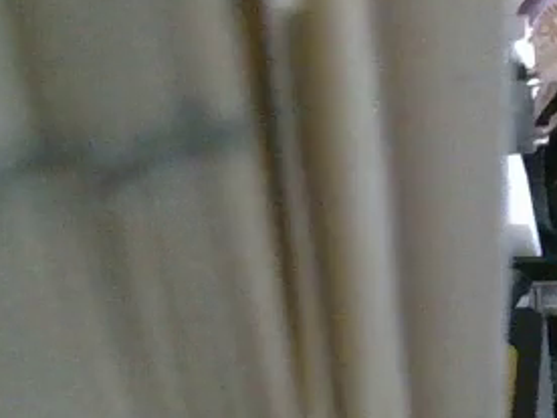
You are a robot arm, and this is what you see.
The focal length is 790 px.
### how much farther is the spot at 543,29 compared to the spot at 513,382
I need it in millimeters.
548 mm

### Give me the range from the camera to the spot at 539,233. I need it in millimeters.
272 mm

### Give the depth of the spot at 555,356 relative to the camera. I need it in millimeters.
210 mm

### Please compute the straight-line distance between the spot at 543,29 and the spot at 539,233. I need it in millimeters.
507 mm

